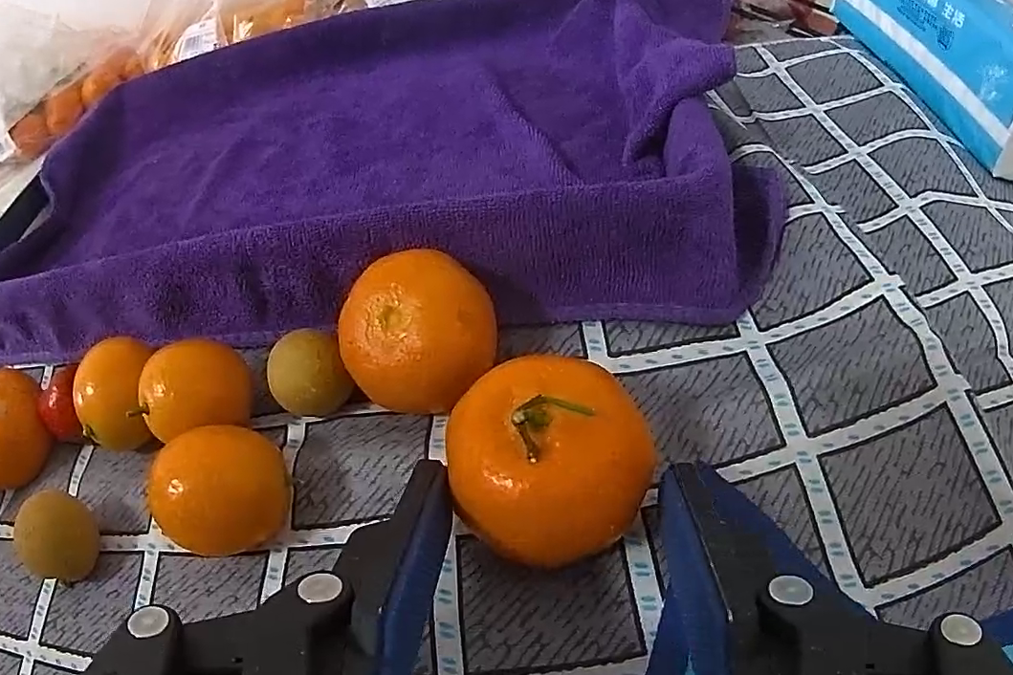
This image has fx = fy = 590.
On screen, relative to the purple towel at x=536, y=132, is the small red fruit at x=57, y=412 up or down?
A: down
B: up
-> A
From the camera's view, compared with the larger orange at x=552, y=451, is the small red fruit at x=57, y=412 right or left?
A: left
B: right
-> A
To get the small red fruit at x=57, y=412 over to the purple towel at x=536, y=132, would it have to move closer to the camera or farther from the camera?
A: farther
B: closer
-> A
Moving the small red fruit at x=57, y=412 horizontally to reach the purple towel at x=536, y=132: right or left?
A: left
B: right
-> B
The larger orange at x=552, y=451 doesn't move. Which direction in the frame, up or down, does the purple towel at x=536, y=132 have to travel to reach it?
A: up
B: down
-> B
